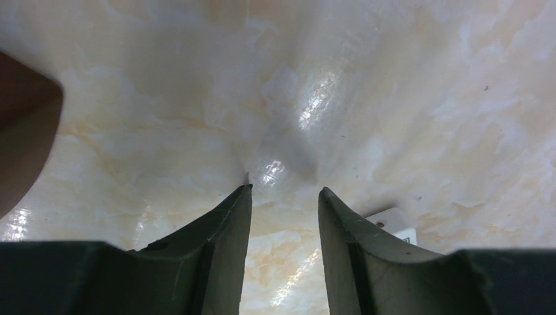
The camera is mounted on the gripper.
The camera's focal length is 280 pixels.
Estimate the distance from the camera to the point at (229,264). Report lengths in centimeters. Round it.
9 centimeters
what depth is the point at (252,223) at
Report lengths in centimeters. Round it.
16 centimeters
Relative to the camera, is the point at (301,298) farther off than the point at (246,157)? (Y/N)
Y
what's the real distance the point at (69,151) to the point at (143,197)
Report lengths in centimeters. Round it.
4 centimeters
